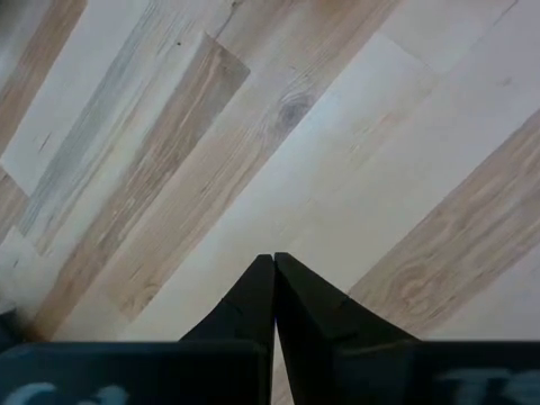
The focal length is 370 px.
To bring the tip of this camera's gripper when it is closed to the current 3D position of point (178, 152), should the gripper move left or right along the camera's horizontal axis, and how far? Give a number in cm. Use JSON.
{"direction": "left", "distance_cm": 6.2}

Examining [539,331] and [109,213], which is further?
[109,213]

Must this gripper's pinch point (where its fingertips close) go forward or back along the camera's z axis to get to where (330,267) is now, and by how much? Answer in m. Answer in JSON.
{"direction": "forward", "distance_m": 0.111}

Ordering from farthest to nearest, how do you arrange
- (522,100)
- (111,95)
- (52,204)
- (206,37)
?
(52,204) → (111,95) → (206,37) → (522,100)

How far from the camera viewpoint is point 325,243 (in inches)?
8.67

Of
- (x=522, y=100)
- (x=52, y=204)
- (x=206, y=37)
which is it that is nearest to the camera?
(x=522, y=100)

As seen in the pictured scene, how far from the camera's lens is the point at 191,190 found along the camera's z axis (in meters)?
0.24

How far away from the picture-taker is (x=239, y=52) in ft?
0.74

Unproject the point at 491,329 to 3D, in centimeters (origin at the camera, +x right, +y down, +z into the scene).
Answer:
(11.6, 6.7, 20.2)

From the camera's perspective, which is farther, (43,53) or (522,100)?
(43,53)

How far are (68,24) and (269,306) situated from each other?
0.923 ft

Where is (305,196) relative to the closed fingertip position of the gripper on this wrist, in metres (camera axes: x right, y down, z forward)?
(0.020, -0.024, 0.112)

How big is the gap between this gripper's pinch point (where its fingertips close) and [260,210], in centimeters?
12.0

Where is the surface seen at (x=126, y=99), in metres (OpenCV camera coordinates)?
(-0.101, -0.072, 0.248)

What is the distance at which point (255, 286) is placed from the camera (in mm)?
80

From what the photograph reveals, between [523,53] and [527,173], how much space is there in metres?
0.06

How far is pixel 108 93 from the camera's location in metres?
0.25

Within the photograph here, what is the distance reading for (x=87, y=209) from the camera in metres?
0.26

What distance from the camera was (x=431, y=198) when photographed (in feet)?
0.67

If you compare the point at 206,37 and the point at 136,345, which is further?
the point at 206,37

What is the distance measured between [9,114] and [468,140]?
325 mm

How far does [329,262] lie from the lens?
0.22 m

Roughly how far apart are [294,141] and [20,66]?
8.96 inches

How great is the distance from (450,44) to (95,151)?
0.768ft

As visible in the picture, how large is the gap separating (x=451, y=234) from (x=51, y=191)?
27.8 cm

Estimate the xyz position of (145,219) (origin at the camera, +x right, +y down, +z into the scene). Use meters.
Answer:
(-0.088, 0.012, 0.251)

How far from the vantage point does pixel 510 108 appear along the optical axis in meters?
0.19
